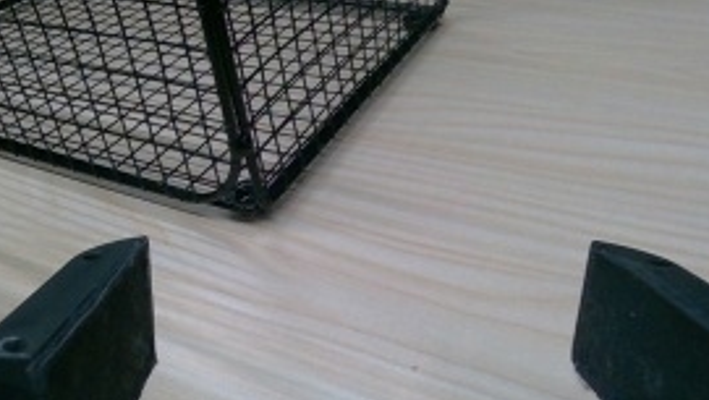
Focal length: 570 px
I'm trying to tell which is farther from the camera, the point at <207, 3> or the point at <503, 53>. point at <503, 53>
I'm trying to tell which is farther from the camera, the point at <249, 184> or the point at <134, 142>. point at <134, 142>
I'm trying to tell which is farther from the camera, the point at <221, 152> or the point at <540, 30>. point at <540, 30>
Where along the depth axis is the point at <461, 265>, counting from the camera, in centimeters? Just the number. 19.1
Kindly provide the distance between the point at <134, 142> and the point at <249, 184>. In centimeters, please. Just the number. 7.8
